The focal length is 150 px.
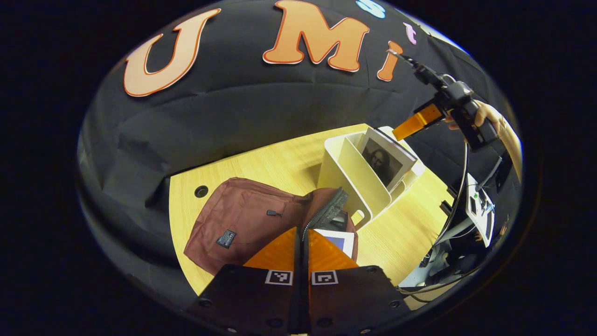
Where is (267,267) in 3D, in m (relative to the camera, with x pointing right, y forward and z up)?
(-0.019, 0.074, -0.069)

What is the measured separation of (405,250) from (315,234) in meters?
0.430

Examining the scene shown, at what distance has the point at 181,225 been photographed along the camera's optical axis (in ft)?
1.098

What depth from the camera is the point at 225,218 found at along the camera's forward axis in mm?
300

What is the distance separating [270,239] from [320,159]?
404 millimetres

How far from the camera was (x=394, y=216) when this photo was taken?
1.333 feet

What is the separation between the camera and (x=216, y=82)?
0.274 meters

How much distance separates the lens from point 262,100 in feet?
1.297

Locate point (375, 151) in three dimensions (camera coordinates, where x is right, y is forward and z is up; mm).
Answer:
(207, 356, 58)

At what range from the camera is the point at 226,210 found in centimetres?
31.4

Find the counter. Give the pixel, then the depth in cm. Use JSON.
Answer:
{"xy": [280, 164], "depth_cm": 55.5}

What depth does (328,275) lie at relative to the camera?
0.203ft

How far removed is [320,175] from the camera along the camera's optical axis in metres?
0.452

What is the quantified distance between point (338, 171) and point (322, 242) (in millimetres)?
262

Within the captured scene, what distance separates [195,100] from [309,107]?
395mm

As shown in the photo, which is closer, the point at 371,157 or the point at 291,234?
the point at 291,234

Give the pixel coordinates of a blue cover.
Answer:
(337,239)

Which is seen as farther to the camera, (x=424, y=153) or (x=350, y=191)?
(x=424, y=153)
